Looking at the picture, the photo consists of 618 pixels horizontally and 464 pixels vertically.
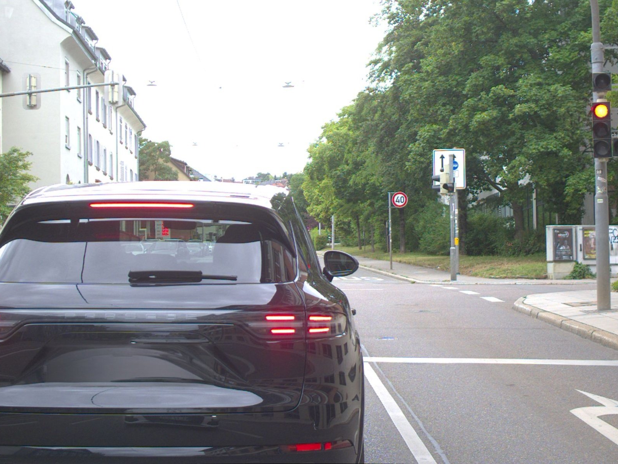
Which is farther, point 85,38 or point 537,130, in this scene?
point 85,38

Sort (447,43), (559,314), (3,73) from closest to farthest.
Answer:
(559,314) → (447,43) → (3,73)

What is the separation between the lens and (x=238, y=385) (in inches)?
214

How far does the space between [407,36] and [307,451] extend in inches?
1948

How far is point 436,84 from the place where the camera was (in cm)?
4420

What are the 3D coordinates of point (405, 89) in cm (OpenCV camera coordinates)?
(388, -566, 5318)

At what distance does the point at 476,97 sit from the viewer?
4371 centimetres

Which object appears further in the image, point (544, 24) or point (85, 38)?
point (85, 38)

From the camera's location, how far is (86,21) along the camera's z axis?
7431 cm

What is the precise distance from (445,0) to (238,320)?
4216 centimetres

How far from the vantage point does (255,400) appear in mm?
5360

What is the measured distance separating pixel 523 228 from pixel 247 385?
162 ft

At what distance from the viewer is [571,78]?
137 feet

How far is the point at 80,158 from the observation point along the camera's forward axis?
70469 mm

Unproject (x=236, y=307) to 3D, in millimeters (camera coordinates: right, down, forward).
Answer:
(-291, 301, 5328)

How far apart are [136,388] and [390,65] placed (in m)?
48.2

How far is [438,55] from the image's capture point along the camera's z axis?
155 ft

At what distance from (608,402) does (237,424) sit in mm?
6376

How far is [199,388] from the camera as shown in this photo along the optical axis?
5275mm

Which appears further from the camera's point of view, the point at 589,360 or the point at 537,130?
the point at 537,130

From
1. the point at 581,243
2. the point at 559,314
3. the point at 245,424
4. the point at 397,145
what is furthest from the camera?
the point at 397,145

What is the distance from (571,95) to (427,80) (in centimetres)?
646

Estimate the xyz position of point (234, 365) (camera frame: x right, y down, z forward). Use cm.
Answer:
(-30, 52, 522)
